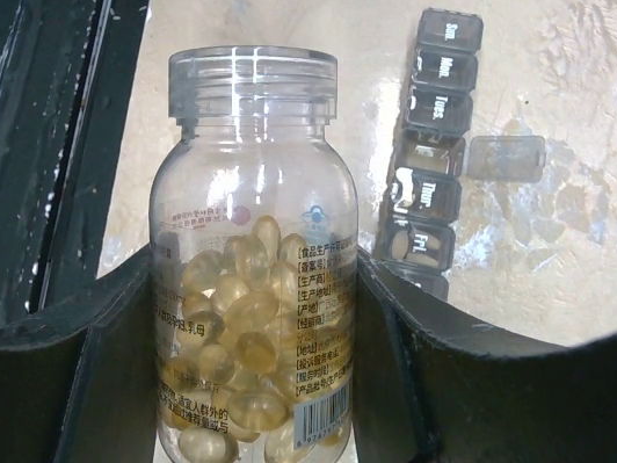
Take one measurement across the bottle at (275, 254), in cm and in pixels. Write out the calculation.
Actual size: about 4.8 cm
Endpoints: (153, 254), (356, 254)
Apparent size = 356 - 153 = 203 px
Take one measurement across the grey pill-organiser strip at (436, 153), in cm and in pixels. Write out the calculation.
Actual size: about 3.9 cm
Endpoints: (396, 148), (463, 157)
Apparent size = sqrt((463 - 396)^2 + (157 - 148)^2) = 68 px
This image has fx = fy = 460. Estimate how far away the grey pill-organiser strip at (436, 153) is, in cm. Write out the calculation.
Distance from the camera = focal length * actual size / apparent size = 460 * 3.9 / 68 = 26.4 cm
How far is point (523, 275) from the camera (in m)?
0.270
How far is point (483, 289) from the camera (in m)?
0.270
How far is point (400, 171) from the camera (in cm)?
28.1
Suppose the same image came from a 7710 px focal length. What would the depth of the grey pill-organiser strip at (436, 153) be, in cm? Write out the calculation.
Distance from the camera = focal length * actual size / apparent size = 7710 * 3.9 / 68 = 442.2 cm
